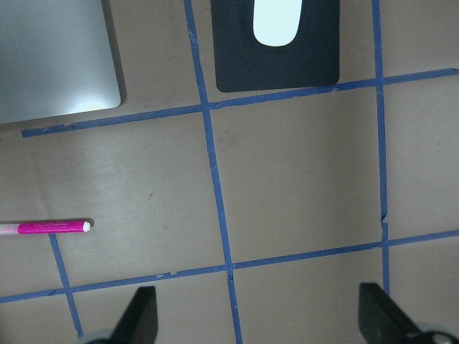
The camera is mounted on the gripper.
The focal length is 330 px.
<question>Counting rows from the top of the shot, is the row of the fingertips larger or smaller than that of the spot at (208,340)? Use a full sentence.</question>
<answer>The row number is smaller for the fingertips.</answer>
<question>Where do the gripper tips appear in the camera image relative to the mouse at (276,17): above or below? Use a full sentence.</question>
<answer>The gripper tips appear below the mouse at (276,17) in the camera image.</answer>
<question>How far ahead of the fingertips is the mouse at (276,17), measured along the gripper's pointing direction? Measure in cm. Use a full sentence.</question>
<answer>Measured along the approach axis, the fingertips are short of the mouse at (276,17) by 28.1 cm.</answer>
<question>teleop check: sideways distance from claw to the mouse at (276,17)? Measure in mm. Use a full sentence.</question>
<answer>The sideways correction needed to align the end effector with the mouse at (276,17) is 44 mm to the right.</answer>
